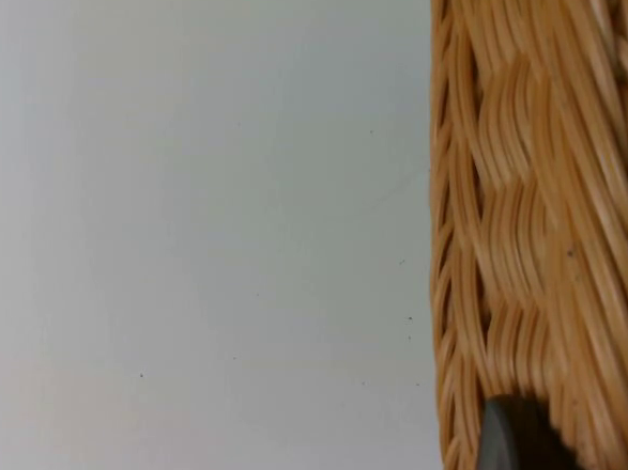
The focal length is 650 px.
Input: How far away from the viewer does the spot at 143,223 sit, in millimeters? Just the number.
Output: 268
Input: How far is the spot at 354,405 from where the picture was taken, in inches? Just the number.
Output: 11.0
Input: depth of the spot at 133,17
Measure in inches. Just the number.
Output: 10.9
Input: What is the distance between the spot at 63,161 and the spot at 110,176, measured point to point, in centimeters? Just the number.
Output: 1.9
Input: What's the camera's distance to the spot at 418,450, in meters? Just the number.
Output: 0.283
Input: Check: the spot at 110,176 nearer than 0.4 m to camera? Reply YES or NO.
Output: YES
